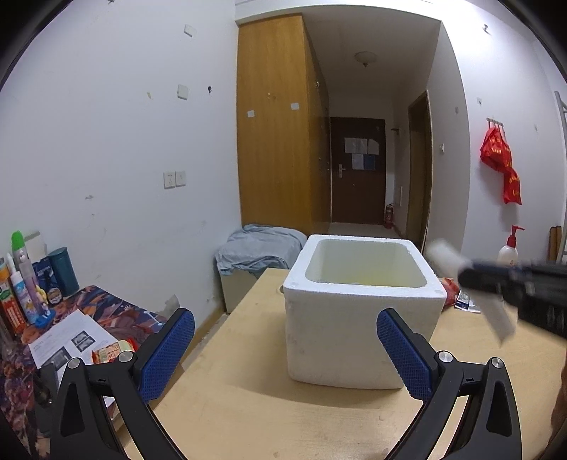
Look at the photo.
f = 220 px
### What's the range from the camera to the surface at x=444, y=113?
About 132 cm.

### What's the range from the camera to the surface at x=209, y=300?
About 142 cm.

### What's the range from the camera to the surface at x=238, y=77?
About 141 cm.

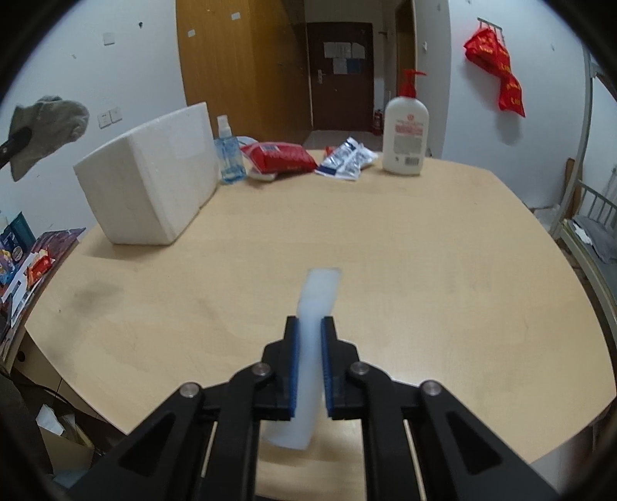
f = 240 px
### What's the range from the camera to the surface at x=257, y=306?
About 20 cm.

### What's the range from the camera to the surface at x=385, y=353?
About 16 cm.

### What's the range from the camera to the surface at x=183, y=390?
About 6 cm.

